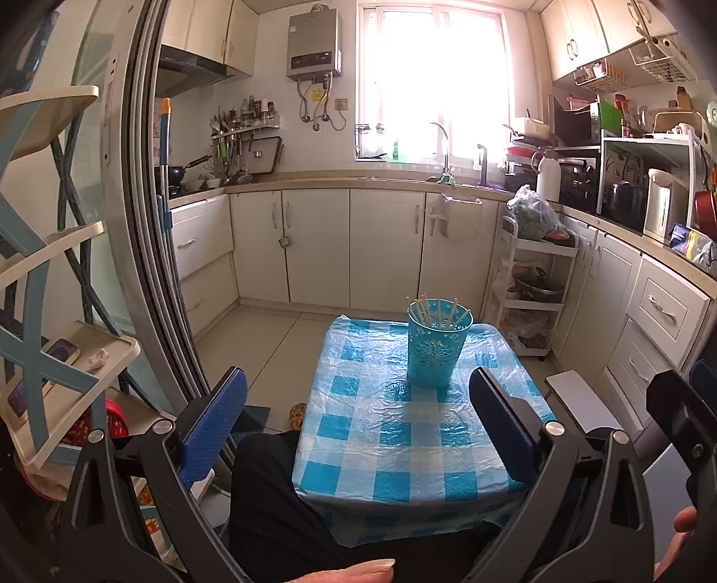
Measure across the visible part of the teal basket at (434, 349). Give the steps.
Actual size ≈ 18.7 cm
Edge pixels: (439, 387), (440, 299)
Apparent size = sqrt((440 - 439)^2 + (387 - 299)^2) = 88 px
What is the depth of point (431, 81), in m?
1.41
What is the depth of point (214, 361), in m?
1.21
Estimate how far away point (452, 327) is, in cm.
55.2
